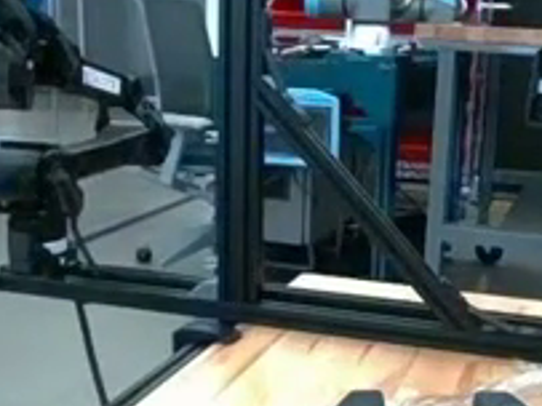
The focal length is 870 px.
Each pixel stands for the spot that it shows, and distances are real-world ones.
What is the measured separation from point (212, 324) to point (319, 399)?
19.2 centimetres

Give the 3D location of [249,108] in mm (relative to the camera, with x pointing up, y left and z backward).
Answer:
(85, 18, -808)

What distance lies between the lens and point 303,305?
86.9cm

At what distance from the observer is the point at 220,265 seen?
85.0 cm

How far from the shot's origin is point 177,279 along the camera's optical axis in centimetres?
93.1

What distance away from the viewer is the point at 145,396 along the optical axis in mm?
683

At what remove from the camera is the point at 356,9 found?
8.802ft

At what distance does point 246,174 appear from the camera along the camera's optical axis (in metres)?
0.825

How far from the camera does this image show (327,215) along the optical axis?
117.75 inches

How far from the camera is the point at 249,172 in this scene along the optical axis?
82.3 centimetres

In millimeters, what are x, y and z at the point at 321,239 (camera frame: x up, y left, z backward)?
(-129, -181, -3005)

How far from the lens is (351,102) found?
2.647m

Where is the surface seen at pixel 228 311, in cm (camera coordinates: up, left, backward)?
(-10.7, 4.0, -85.0)
